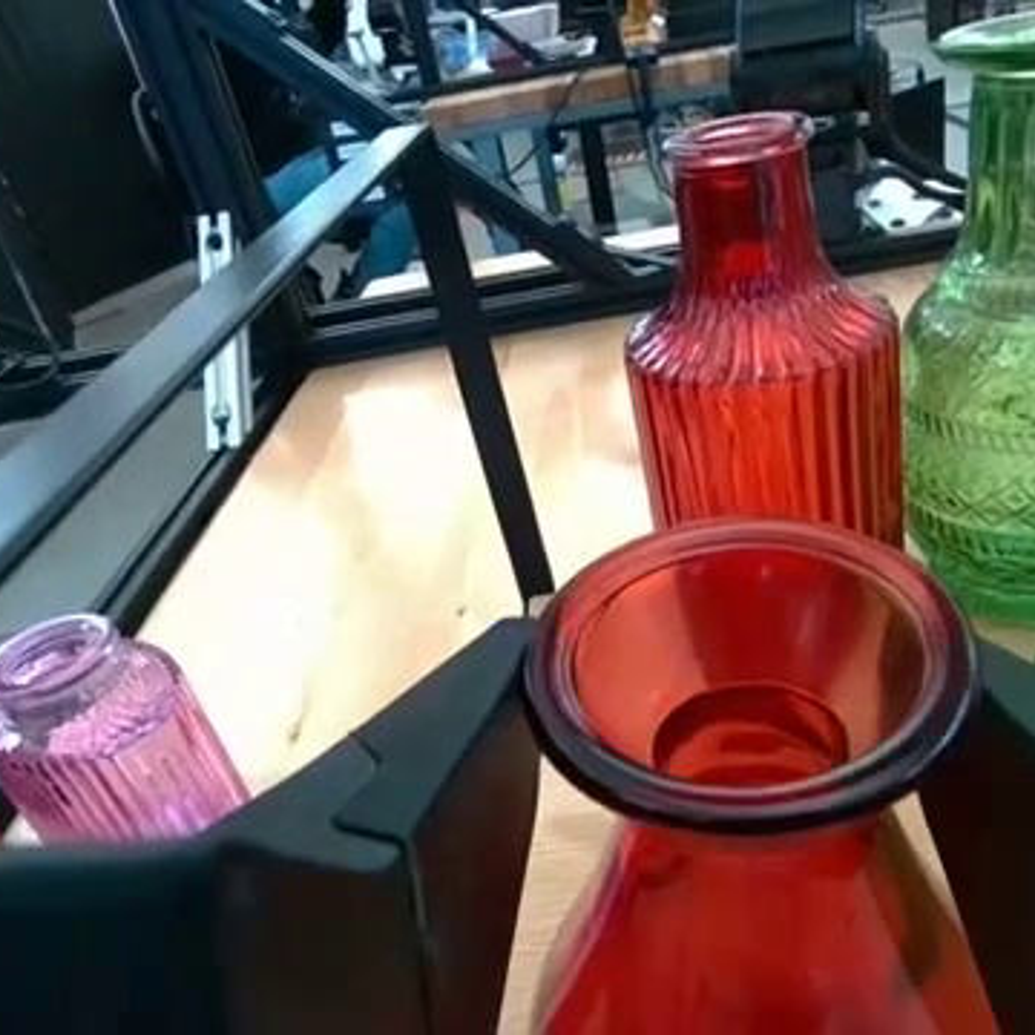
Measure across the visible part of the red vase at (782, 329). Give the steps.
Real size ~ 5.8 cm
Endpoints: (633, 329), (895, 329)
Size in pixels = 895 - 633 = 262 px
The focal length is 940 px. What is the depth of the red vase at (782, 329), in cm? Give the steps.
Depth = focal length * real size / size in pixels = 940 * 5.8 / 262 = 20.8 cm
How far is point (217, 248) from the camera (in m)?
0.565
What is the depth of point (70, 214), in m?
3.293
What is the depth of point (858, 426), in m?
0.199
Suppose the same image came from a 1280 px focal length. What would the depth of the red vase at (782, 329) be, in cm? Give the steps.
Depth = focal length * real size / size in pixels = 1280 * 5.8 / 262 = 28.3 cm
